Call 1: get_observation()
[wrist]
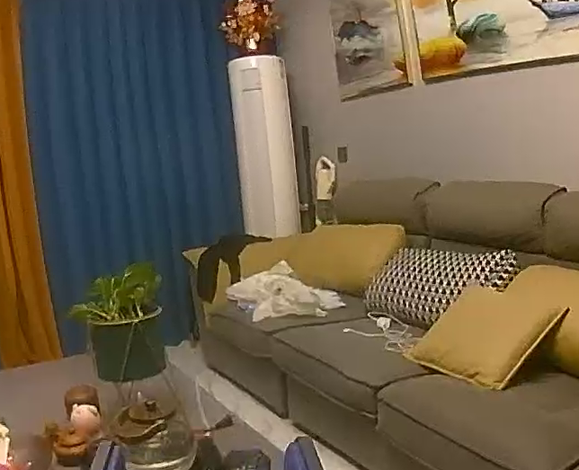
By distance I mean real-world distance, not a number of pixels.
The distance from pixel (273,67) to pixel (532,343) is 8 feet.
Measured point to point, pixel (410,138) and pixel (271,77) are 3 feet apart.
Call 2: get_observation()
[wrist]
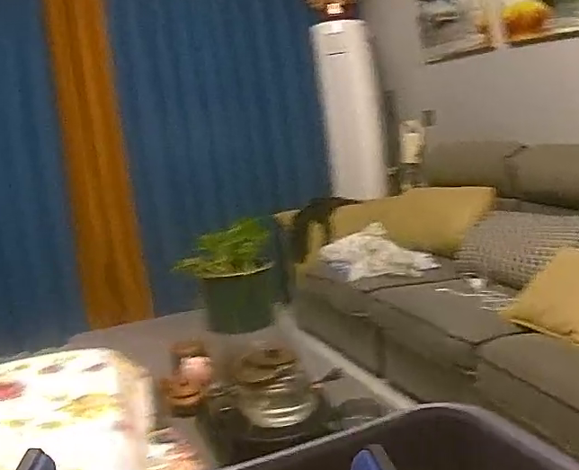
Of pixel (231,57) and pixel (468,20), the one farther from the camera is pixel (231,57).
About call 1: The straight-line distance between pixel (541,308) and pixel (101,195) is 8 feet.
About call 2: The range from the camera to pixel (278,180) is 11 feet.
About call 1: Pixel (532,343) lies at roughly 5 feet from the camera.
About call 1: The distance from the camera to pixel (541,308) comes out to 5 feet.
